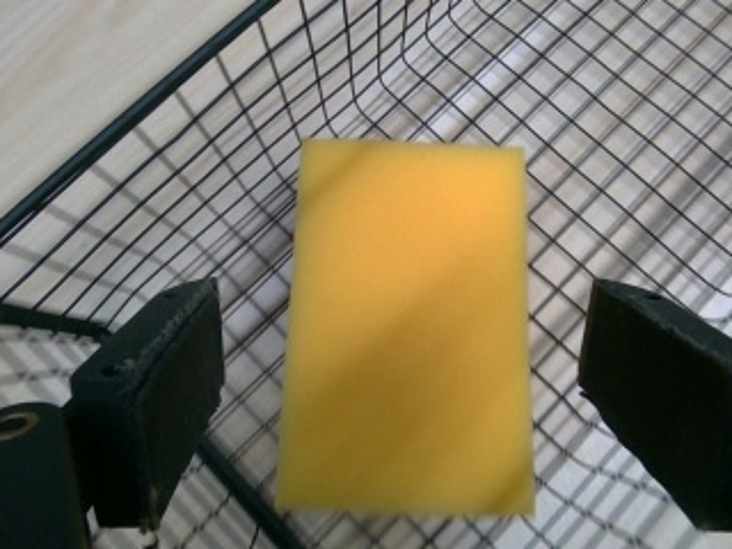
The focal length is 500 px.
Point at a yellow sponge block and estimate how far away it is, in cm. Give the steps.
Location: (408, 403)
Endpoints: (404, 510), (417, 145)
Size in pixels = √((417 − 404)² + (510 − 145)²) = 365 px
Actual size ≈ 10.2 cm
Depth = focal length × actual size / size in pixels = 500 × 10.2 / 365 = 14.0 cm
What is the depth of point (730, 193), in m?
0.179
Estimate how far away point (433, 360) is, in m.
0.136
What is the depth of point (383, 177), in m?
0.147
